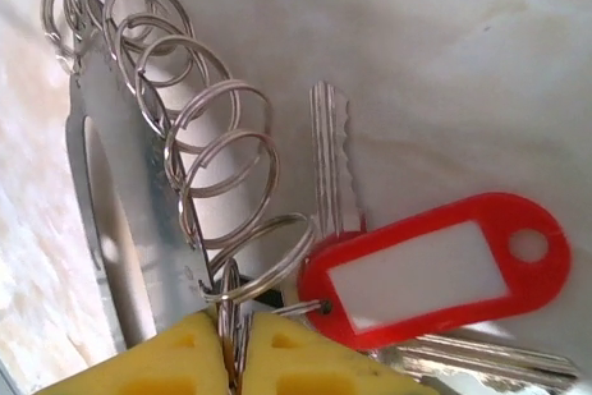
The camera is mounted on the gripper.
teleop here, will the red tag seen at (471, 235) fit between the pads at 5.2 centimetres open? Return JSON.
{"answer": true}
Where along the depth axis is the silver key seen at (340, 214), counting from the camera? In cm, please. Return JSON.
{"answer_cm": 11.4}
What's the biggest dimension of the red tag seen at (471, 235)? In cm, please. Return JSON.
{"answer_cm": 4.9}
